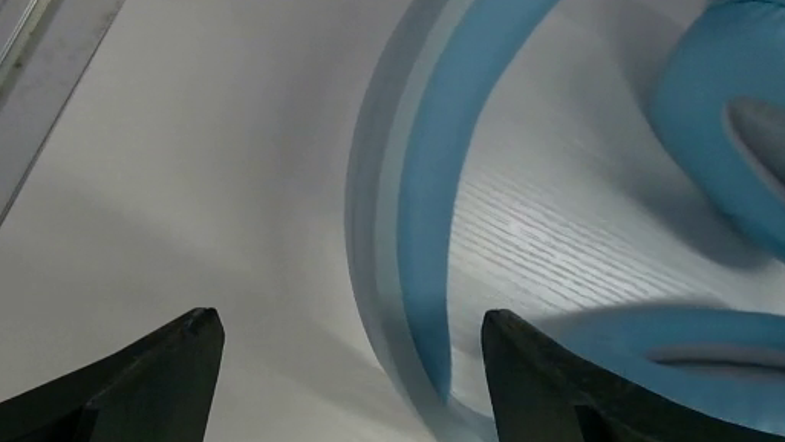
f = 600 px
[request] Tell me which way the headphones located at [762, 66] should move sideways to be centred in the frame.
[reply] left
[request] If the robot's other arm moved the ear cup located at [753, 107] into line with this gripper, toward which side of the image would it move it?
[reply] left
[request] Would going 200 mm forward leave the gripper's fingertips short of the ear cup located at [753, 107]? (yes/no)
[reply] no
